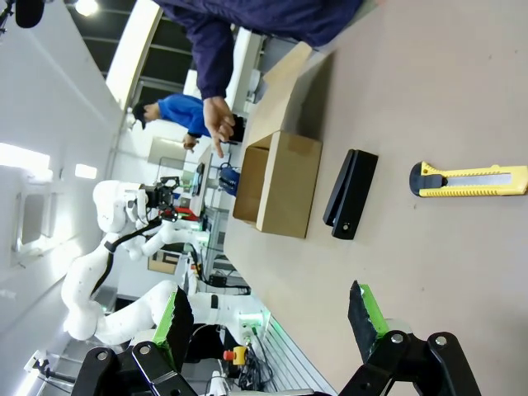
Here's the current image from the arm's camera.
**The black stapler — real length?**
12.1 cm

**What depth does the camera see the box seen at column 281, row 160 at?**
51.6 cm

